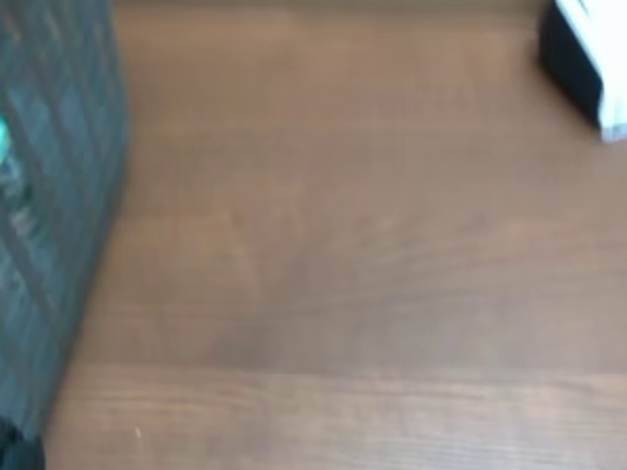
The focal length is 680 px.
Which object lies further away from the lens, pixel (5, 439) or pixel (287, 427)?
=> pixel (287, 427)
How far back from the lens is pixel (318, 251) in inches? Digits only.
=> 19.0
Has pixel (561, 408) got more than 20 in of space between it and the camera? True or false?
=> false
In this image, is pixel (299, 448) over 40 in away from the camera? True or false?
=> false
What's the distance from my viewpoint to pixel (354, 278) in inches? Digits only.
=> 18.4
